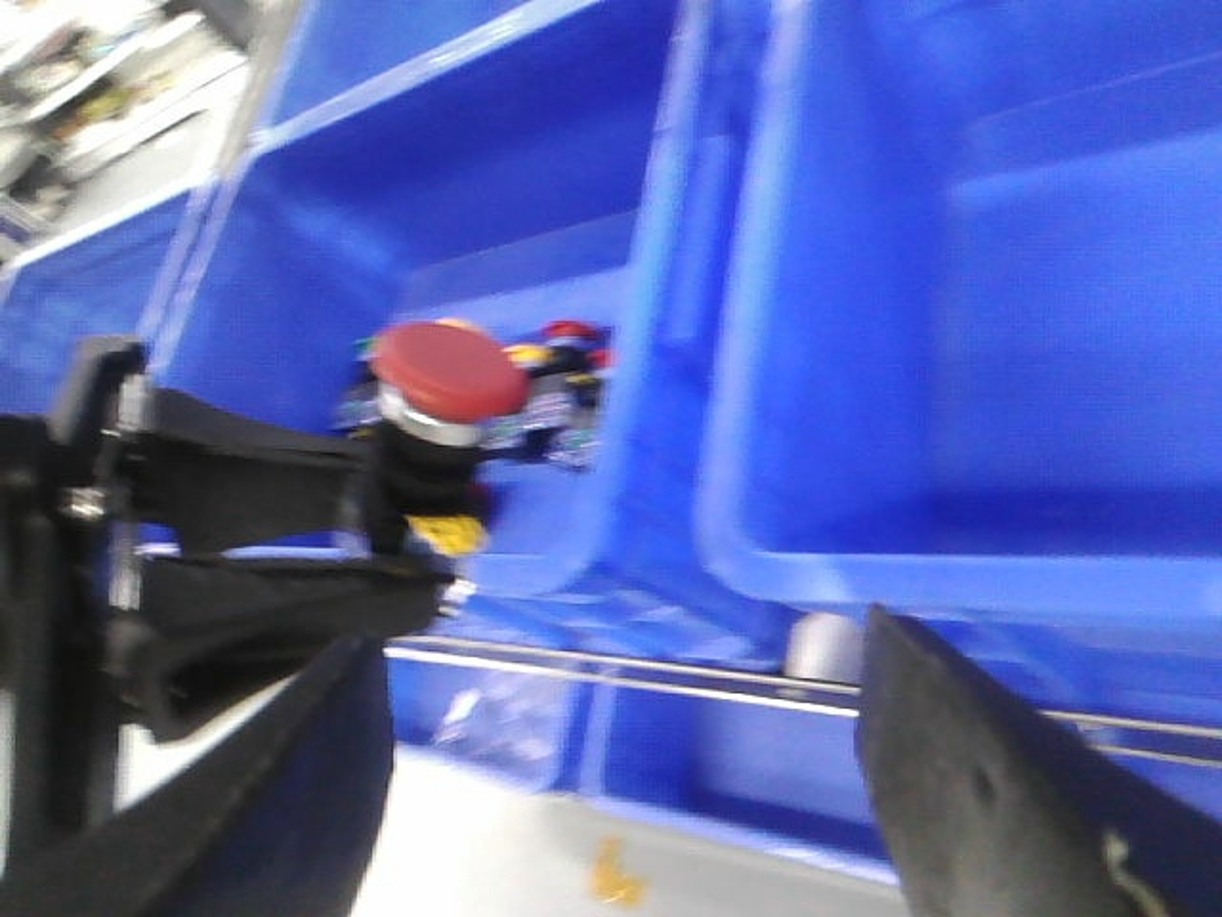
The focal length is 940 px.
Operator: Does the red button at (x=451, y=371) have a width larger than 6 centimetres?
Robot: no
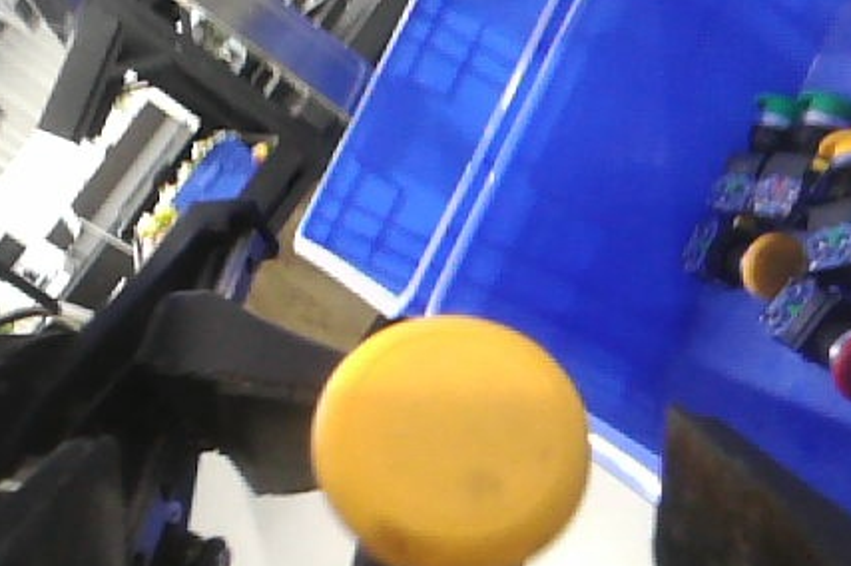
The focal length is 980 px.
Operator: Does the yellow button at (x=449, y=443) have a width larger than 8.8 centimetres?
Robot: no
